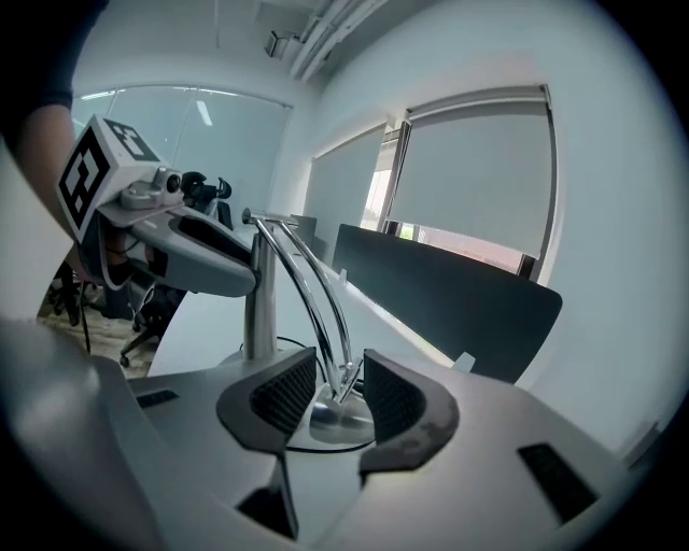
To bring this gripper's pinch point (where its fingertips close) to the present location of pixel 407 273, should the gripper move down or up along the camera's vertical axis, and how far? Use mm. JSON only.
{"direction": "up", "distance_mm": 46}

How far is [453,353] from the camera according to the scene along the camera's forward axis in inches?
12.85

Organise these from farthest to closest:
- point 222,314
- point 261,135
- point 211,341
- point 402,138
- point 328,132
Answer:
point 261,135
point 328,132
point 402,138
point 222,314
point 211,341

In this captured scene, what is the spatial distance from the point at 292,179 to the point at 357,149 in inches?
43.26

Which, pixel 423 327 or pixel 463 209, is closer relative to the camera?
pixel 423 327

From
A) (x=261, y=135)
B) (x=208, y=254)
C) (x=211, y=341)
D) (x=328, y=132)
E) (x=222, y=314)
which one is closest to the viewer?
(x=208, y=254)

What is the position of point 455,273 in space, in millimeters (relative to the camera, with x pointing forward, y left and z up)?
(341, -266, -6)

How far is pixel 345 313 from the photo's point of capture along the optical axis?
0.505 metres

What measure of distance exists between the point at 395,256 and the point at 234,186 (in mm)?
1975

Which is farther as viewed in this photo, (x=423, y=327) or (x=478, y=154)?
(x=478, y=154)

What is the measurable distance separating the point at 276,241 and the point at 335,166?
1.512 metres

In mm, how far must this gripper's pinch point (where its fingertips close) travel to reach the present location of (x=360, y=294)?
560

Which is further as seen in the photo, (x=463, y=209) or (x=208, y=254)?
(x=463, y=209)

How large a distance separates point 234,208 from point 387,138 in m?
1.726

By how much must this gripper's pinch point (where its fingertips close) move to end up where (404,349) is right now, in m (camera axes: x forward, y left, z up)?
(0.283, -0.166, -0.152)

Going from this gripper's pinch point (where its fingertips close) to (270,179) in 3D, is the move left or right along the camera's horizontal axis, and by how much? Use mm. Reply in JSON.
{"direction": "left", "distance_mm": 868}

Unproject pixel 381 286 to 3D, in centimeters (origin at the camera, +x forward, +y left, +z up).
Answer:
(54.8, -13.0, -5.3)

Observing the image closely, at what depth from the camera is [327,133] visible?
4.059 ft

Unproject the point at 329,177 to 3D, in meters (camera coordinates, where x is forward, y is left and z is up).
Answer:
(1.382, 0.127, 0.876)

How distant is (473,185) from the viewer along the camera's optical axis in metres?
0.501

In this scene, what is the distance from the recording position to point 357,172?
103.2 centimetres

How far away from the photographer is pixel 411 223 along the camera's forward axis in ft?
2.462

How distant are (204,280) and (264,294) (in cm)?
5.1

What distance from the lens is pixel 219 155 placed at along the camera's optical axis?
130.7cm

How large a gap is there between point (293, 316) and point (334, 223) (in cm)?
97.2

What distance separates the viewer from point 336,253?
81.3cm

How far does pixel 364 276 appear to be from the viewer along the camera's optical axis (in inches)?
24.62
